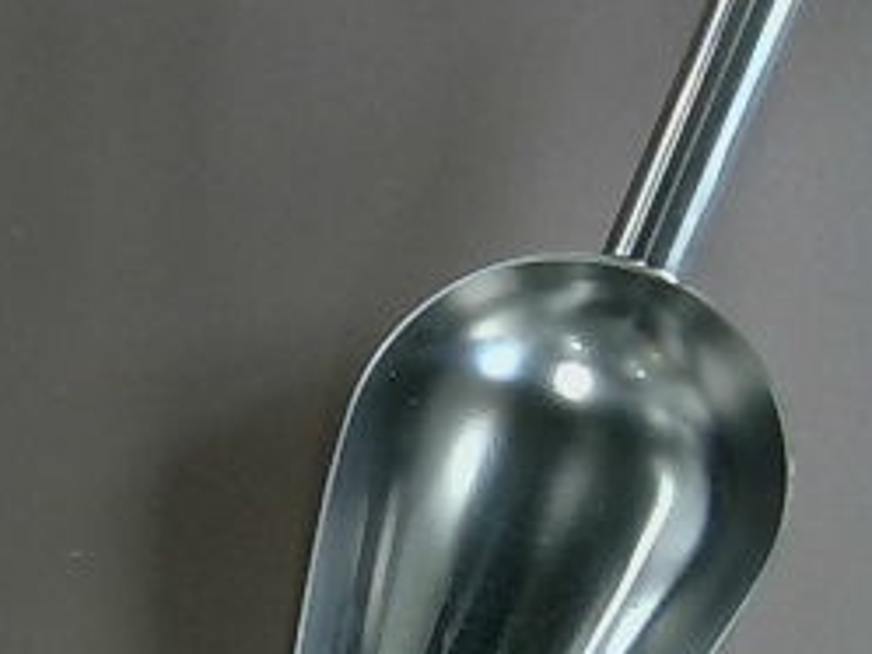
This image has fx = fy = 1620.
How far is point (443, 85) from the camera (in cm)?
39.2
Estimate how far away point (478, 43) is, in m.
0.392
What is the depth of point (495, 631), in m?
0.370
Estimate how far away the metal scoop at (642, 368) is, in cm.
34.7
